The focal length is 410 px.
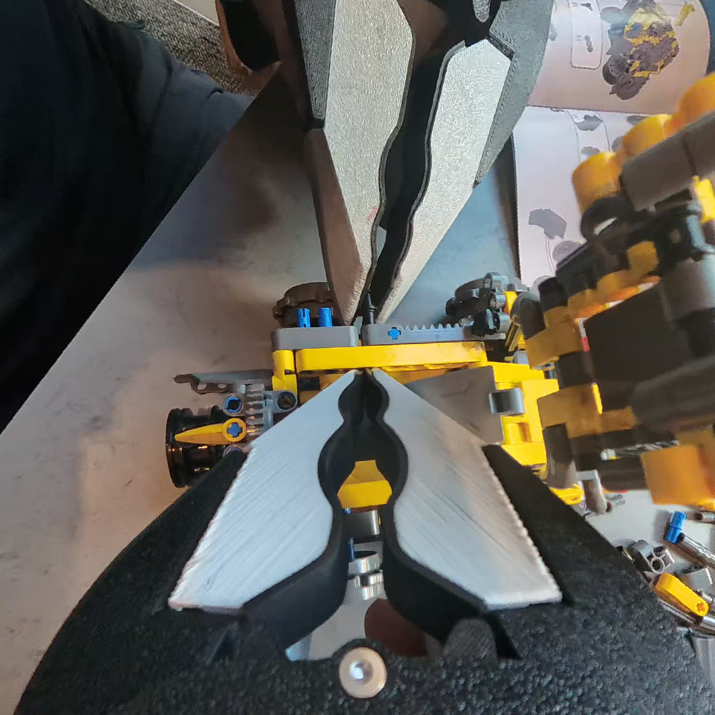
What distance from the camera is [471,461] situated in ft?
0.293

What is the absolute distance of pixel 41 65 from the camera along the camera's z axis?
24.2cm

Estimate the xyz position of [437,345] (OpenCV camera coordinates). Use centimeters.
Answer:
(3.0, -0.3, 15.4)

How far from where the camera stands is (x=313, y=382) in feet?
0.489

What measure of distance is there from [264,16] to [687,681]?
22.6 cm

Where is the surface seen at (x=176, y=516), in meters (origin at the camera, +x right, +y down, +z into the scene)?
(-0.034, 0.031, 0.075)

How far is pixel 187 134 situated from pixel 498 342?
0.308m

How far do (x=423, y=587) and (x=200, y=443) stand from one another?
91 mm

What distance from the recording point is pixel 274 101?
0.243m

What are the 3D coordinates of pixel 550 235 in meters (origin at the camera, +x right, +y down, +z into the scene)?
(0.106, -0.064, 0.234)

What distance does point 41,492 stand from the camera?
170 millimetres

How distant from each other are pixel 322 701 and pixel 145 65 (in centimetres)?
42.7

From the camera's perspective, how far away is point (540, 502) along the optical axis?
0.078 meters

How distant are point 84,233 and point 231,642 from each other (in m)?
0.303

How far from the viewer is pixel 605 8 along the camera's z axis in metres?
0.265

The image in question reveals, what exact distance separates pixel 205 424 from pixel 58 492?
8.9 cm

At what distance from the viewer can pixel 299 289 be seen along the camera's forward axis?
0.172 metres

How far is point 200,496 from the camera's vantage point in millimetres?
80
